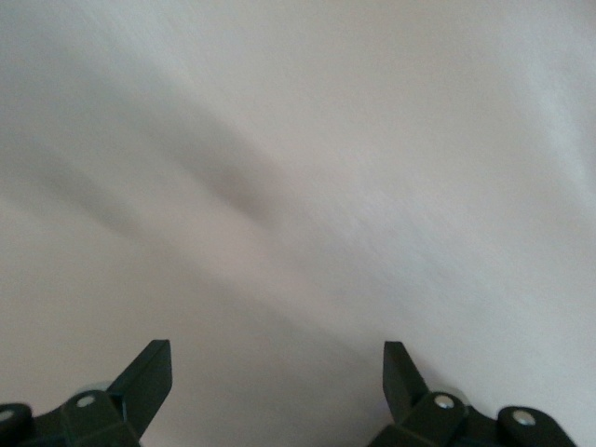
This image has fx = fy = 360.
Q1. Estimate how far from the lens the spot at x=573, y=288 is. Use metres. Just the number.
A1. 0.294

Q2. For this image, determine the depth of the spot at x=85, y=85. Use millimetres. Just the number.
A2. 213

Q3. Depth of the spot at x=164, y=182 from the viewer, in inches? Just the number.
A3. 9.2

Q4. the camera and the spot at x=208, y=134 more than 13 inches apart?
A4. No

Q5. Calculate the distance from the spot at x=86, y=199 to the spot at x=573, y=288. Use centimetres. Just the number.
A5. 37.5

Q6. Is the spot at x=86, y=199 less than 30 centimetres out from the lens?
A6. Yes

